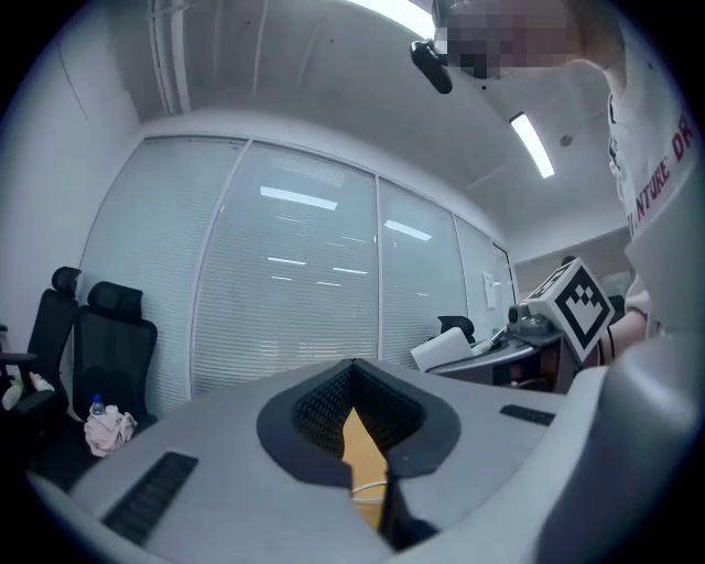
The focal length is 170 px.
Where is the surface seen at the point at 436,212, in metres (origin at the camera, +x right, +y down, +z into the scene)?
(0.914, -0.721, 1.587)

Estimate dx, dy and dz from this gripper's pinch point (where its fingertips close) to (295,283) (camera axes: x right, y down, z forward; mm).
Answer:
(-312, -30, 774)

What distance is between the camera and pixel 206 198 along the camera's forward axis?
0.753 metres

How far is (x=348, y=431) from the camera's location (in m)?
0.431

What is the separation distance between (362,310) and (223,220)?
0.984 m

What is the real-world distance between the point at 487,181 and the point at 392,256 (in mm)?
2456

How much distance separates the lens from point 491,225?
229.9cm

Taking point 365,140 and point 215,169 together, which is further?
point 365,140

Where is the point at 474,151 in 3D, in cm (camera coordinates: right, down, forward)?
(183.3, -191.0, 176.1)

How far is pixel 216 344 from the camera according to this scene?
2.163ft

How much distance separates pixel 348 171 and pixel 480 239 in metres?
1.999

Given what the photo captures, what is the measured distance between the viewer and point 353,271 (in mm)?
1035

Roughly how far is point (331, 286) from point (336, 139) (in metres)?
1.366

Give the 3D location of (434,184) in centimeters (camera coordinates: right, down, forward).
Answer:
(100.9, -115.1, 172.5)

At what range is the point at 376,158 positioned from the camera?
1.402 metres

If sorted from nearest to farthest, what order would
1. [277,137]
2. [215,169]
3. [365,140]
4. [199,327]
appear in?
[199,327] → [215,169] → [277,137] → [365,140]

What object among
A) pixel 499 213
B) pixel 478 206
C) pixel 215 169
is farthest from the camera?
pixel 499 213

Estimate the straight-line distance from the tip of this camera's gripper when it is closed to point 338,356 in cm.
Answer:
87.1

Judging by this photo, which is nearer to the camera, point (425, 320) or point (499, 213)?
point (425, 320)

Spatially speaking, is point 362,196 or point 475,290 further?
point 475,290

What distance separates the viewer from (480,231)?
6.557 ft

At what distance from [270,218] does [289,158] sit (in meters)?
0.558

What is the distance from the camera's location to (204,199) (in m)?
0.746

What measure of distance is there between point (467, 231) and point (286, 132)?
7.305 feet

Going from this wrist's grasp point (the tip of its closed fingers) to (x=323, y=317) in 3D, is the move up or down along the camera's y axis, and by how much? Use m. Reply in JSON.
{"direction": "down", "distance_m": 0.161}

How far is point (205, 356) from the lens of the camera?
0.621 meters

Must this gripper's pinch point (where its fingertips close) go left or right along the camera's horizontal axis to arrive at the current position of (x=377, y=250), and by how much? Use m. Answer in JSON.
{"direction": "right", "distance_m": 0.175}
